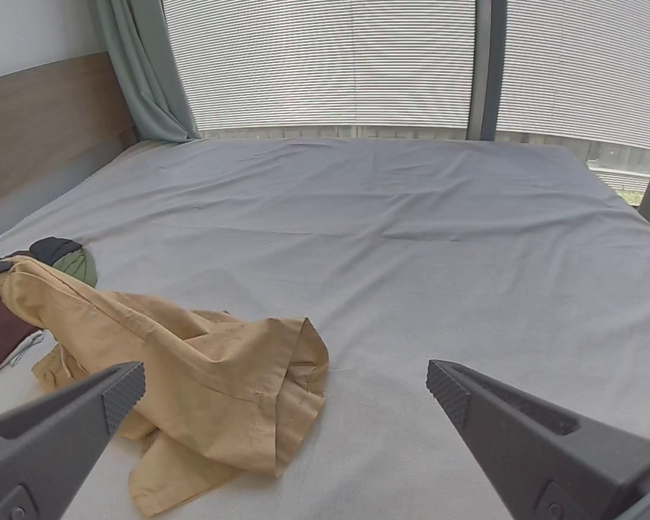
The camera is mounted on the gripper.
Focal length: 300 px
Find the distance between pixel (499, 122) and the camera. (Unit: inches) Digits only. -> 42.1
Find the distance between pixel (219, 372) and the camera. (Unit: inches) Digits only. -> 12.4
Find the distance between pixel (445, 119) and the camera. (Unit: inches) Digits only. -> 47.8
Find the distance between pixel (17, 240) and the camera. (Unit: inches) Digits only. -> 24.4
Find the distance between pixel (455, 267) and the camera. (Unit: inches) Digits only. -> 21.7
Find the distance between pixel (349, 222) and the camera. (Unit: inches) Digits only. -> 26.7
